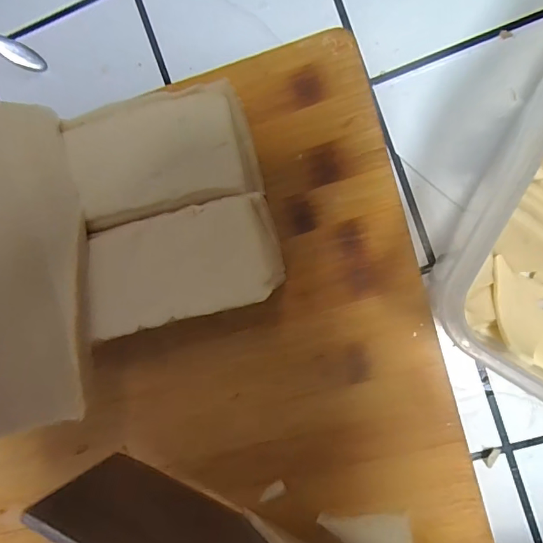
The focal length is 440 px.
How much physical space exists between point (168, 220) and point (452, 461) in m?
0.17

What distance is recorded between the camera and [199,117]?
0.18m

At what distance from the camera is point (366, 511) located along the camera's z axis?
21.7 centimetres

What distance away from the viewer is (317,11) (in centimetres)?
23.1

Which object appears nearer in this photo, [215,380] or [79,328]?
[79,328]

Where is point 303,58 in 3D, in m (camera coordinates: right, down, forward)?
(0.015, -0.102, 0.212)

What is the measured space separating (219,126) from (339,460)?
0.17 meters

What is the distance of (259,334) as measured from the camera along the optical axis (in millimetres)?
219

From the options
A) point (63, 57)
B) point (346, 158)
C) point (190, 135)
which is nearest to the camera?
point (190, 135)

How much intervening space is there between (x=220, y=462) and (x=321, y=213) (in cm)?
13.8

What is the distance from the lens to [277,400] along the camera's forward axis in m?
0.22

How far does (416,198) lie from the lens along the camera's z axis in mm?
229

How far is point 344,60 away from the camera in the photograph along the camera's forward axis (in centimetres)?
21.0

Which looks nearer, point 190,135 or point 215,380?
point 190,135

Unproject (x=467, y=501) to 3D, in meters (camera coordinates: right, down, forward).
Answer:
(0.093, 0.109, 0.210)

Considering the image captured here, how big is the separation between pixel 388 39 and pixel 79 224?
178 mm

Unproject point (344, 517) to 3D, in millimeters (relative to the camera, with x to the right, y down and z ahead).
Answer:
(36, 121, 217)

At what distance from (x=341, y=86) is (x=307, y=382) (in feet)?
0.47

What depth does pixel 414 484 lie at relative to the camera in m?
0.21

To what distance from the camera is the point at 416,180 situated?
229mm

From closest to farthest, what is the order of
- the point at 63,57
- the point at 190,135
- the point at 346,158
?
the point at 190,135, the point at 346,158, the point at 63,57

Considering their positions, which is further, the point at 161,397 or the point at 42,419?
the point at 161,397

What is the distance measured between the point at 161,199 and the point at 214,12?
12.4 cm
